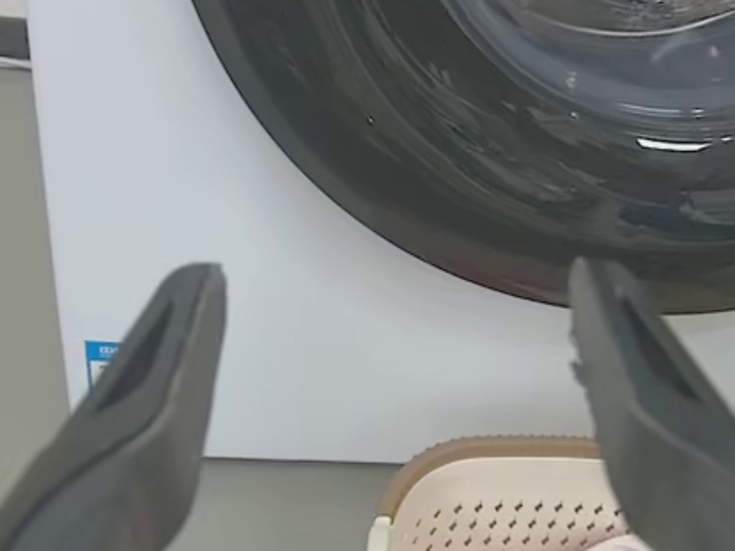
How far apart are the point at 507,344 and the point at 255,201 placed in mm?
183

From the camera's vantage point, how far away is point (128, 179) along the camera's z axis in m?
0.435

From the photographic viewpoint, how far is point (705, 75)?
41.9 cm

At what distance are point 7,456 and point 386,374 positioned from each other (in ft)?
0.887

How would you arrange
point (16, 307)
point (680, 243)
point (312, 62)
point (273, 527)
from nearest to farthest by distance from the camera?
point (312, 62) < point (680, 243) < point (273, 527) < point (16, 307)

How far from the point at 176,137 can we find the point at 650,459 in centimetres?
36.6

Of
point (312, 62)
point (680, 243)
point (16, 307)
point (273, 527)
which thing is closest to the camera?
point (312, 62)

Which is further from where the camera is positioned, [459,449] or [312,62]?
[459,449]

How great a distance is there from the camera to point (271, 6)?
1.144ft

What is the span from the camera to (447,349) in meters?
0.533

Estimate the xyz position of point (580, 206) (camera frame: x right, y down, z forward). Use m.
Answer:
(0.106, -0.035, 0.433)

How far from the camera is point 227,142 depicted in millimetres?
419

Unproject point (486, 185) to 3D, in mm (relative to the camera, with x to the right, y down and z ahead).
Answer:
(58, -45, 423)

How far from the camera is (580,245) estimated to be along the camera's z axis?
0.442 metres

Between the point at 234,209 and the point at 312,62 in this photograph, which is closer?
the point at 312,62

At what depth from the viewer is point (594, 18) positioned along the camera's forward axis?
0.409 m

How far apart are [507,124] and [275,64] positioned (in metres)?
0.117

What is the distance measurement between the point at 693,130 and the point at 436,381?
0.225m

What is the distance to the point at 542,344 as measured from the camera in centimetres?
53.1

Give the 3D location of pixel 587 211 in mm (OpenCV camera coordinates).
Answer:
(110, -33, 434)

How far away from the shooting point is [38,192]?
80.0 centimetres

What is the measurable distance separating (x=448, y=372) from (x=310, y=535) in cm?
14.8
